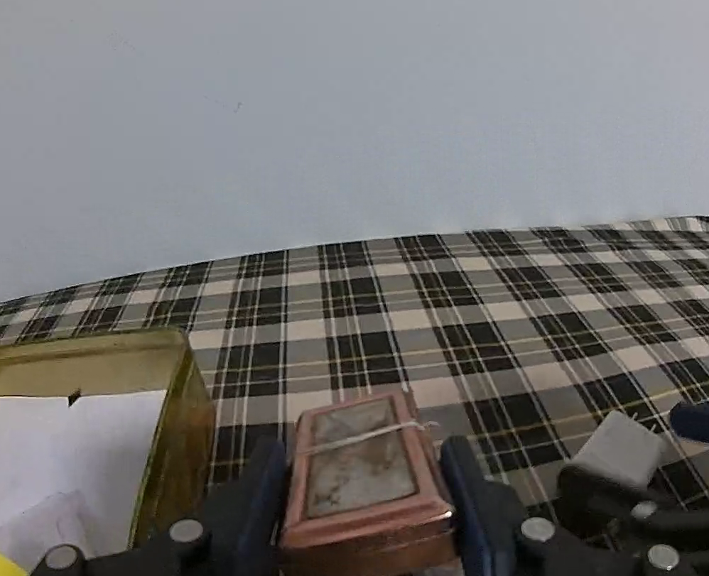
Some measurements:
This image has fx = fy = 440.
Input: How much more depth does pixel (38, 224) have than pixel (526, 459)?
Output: 5.9 in.
